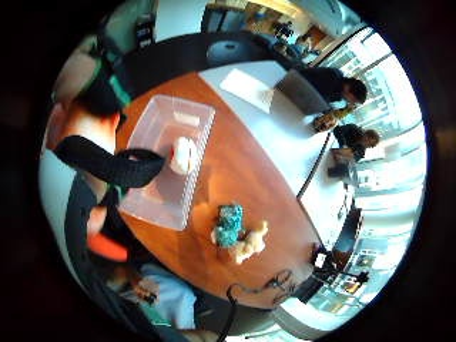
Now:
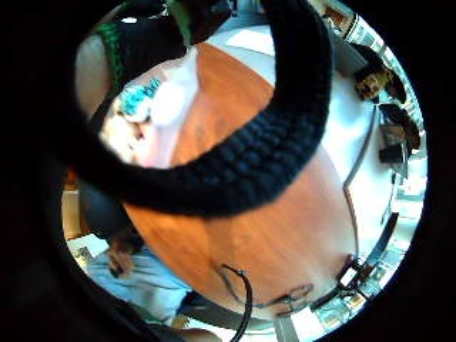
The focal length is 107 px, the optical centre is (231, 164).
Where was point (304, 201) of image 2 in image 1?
[272, 210]
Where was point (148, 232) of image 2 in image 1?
[162, 252]
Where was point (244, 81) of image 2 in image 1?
[235, 132]
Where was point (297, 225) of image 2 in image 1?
[269, 225]
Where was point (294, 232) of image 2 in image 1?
[268, 230]
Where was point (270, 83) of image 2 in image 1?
[252, 134]
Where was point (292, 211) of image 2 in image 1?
[266, 217]
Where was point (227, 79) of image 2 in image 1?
[223, 128]
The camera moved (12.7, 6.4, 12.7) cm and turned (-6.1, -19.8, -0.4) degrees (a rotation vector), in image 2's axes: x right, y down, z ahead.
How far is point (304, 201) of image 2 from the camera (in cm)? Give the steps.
Match in image 1: (272, 210)
Lens distortion: too large to triangulate
Depth by eye ≈ 23.9 cm
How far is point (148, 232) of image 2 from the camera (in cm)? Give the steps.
Match in image 1: (162, 252)
Lens distortion: too large to triangulate
Depth by eye ≈ 25.3 cm
